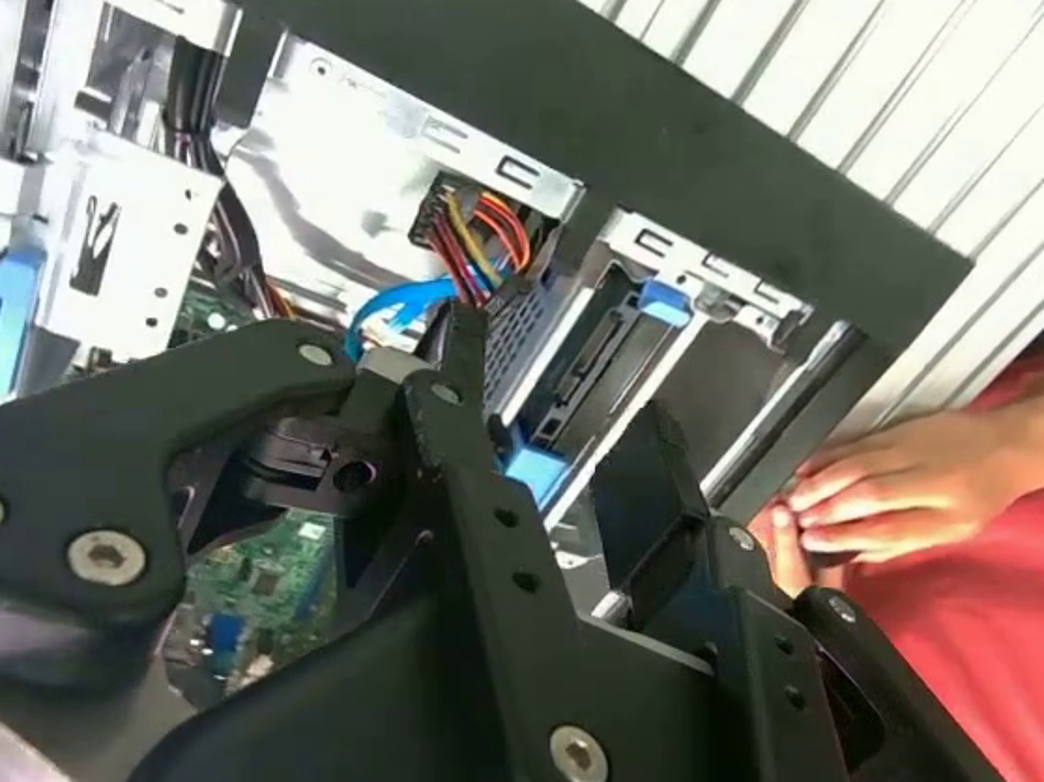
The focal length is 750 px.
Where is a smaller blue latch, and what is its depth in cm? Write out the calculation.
Pixel: (661, 302)
Endpoints: (642, 292), (692, 315)
Size in pixels = sqrt((692 - 642)**2 + (315 - 292)**2) = 55 px
Real size ~ 1.8 cm
Distance from the camera = focal length * real size / size in pixels = 750 * 1.8 / 55 = 24.5 cm
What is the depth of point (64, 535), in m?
0.063
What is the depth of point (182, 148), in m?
0.210
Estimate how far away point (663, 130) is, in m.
0.194
